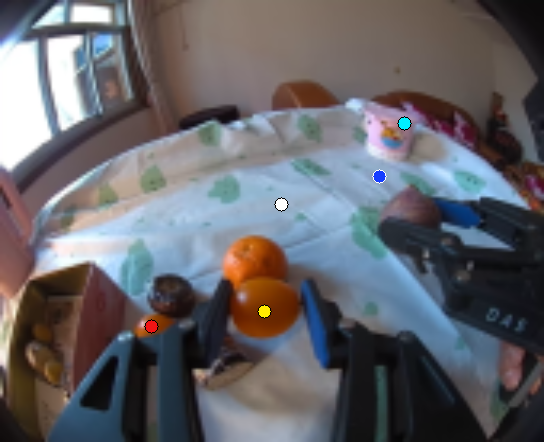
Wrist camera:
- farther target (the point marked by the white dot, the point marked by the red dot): the point marked by the white dot
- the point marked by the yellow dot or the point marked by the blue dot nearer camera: the point marked by the yellow dot
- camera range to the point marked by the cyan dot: 24.7 cm
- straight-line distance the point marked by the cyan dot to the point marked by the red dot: 40.4 cm
